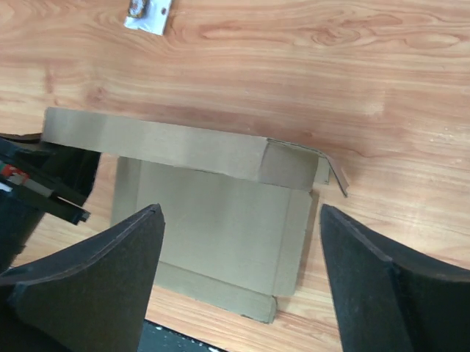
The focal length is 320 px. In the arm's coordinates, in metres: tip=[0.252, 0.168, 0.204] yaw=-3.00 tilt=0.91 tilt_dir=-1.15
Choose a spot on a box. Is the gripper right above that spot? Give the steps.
Box: pixel (221, 201)
Going straight down, the gripper lands at: (297, 188)
Offset right in the picture ≈ -0.086 m
Offset up in the picture ≈ -0.016 m
Picture right, in the arm's axes = (cos(yaw), sin(yaw)) = (cos(-3.00), sin(-3.00)) = (-0.990, -0.141)
Picture up, in the arm's axes = (-sin(yaw), cos(yaw)) = (0.141, -0.990)
Move = offset right × picture right + offset up × picture up = -0.086 × (-0.990, -0.141) + (-0.016) × (0.141, -0.990) = (0.083, 0.028) m
Target = tip + move = (0.252, 0.168) + (0.083, 0.028) = (0.335, 0.196) m
Distance to move = √(0.083² + 0.028²) = 0.088 m
Lined up (within 0.02 m)? 0.088 ≥ 0.02, so no
